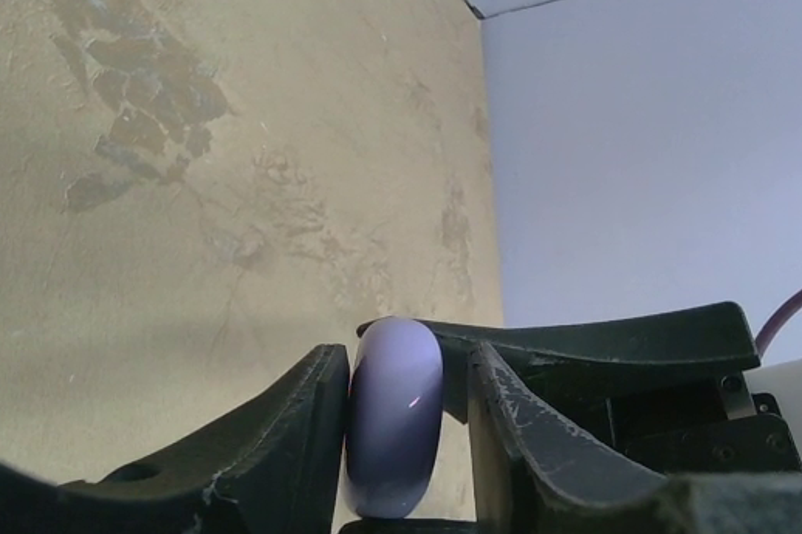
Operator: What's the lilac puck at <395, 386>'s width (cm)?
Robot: About 2.0 centimeters across.
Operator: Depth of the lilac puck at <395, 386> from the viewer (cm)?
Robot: The camera is 13.1 centimeters from the lilac puck at <395, 386>.
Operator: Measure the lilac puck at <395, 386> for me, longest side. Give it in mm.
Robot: About 45 millimeters.
